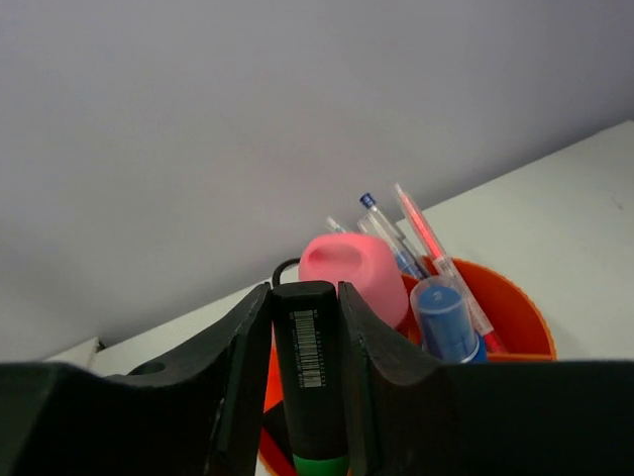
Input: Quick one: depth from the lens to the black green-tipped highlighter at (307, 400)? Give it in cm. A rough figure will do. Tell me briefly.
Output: I'd estimate 15 cm.
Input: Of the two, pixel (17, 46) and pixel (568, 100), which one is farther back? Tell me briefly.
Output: I think pixel (568, 100).
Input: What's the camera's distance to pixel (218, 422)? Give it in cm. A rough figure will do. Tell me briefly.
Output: The camera is 7 cm from pixel (218, 422).
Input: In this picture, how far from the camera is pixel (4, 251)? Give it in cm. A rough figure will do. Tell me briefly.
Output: Roughly 42 cm.
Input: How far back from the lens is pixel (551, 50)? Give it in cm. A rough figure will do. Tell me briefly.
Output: Approximately 43 cm.
